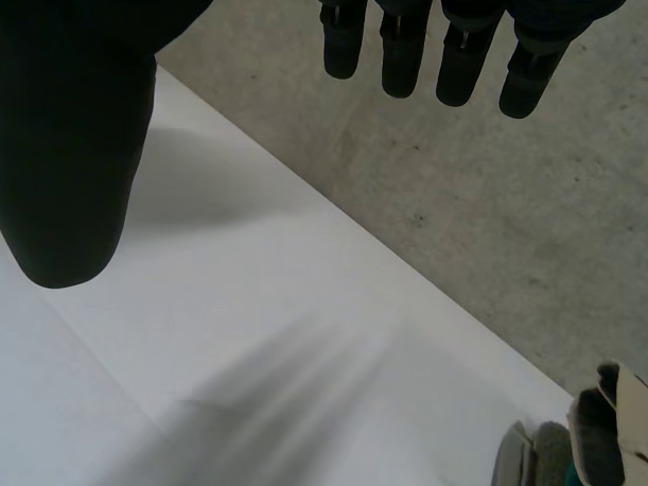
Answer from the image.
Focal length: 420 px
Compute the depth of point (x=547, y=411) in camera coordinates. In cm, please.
It's roughly 56 cm from the lens.
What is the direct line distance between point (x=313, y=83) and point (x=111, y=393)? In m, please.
Estimated: 0.64 m.
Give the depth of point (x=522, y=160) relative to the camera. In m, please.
Maybe 0.63 m.
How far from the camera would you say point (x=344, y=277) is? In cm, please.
55 cm or so.
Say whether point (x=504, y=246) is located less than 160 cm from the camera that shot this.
Yes.
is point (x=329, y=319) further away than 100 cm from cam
No.
